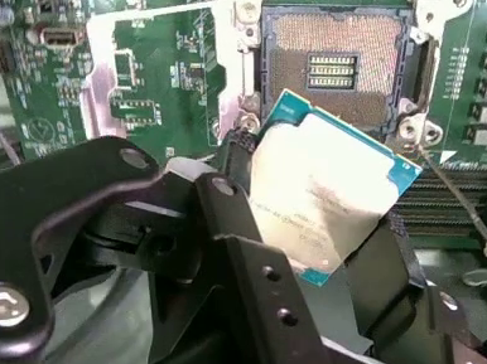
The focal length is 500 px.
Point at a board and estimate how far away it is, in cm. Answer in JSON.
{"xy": [141, 76], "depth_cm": 21.4}
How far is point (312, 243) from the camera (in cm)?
15.7
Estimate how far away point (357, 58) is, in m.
0.204
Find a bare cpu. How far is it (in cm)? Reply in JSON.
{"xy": [329, 183], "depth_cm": 14.6}
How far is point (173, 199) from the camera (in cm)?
11.2
